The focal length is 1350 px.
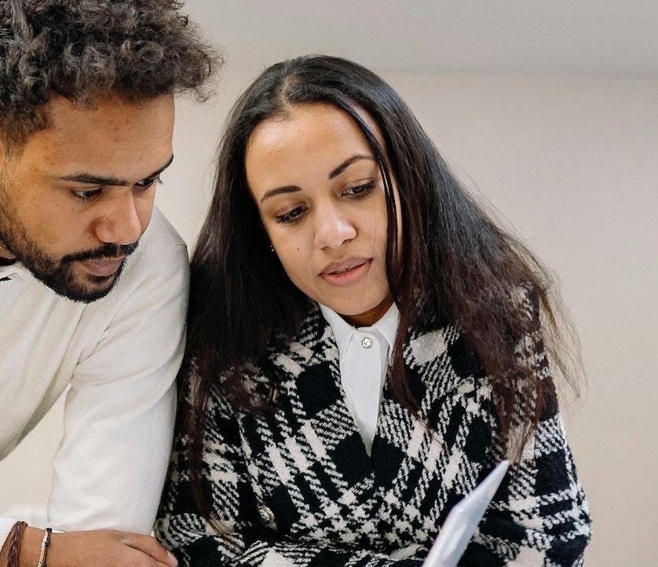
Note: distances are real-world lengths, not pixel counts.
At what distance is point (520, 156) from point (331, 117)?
1428mm

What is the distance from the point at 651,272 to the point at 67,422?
184 centimetres

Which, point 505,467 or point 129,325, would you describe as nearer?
point 505,467

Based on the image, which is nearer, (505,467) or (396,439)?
(505,467)

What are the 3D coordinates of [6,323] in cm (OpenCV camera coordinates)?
(-43, 5, 176)

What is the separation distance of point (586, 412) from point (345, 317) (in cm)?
146

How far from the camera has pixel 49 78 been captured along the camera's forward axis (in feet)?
5.24

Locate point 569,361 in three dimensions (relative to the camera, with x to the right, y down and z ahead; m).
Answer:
(0.53, 0.18, 3.10)

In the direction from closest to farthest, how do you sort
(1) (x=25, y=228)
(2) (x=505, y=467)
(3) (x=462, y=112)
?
(2) (x=505, y=467)
(1) (x=25, y=228)
(3) (x=462, y=112)

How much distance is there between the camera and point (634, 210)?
10.6 feet

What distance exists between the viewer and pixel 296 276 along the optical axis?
182 centimetres

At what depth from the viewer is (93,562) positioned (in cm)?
154

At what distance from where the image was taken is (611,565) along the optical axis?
3242 millimetres

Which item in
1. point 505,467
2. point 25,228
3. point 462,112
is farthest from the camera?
point 462,112

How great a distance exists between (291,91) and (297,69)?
0.16 ft

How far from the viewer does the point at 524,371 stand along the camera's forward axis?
5.99 ft

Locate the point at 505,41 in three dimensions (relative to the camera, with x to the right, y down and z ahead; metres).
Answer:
(0.38, -0.53, 3.02)

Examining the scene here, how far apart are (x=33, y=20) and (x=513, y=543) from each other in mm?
921

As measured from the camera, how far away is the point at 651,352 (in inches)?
127

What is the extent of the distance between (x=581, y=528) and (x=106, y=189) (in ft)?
2.54

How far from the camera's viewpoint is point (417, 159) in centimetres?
186

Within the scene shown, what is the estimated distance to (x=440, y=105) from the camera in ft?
10.2
